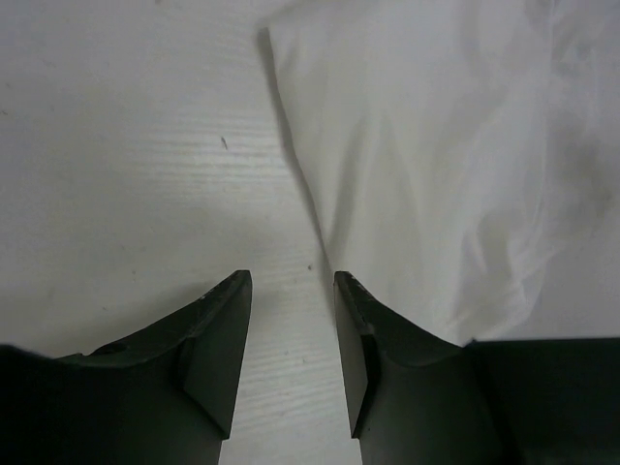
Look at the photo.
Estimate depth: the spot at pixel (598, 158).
31.0 centimeters.
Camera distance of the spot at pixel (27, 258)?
13.9 centimeters.
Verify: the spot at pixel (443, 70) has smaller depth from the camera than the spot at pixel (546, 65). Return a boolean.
True
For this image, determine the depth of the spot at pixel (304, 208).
19.0 centimeters.
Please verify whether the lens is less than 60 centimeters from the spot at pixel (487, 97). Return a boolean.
True
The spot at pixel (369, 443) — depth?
9.1 centimeters.
